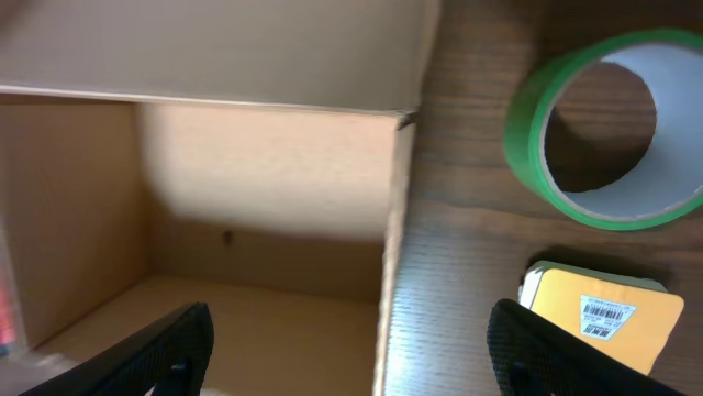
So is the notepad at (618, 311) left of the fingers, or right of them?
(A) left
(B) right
(B) right
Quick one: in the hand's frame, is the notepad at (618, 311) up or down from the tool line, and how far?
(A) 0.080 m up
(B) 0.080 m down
(B) 0.080 m down
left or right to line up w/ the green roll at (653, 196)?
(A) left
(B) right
(B) right
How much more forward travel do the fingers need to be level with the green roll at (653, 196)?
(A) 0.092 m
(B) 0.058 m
(A) 0.092 m
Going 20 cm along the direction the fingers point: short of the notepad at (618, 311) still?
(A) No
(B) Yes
(A) No
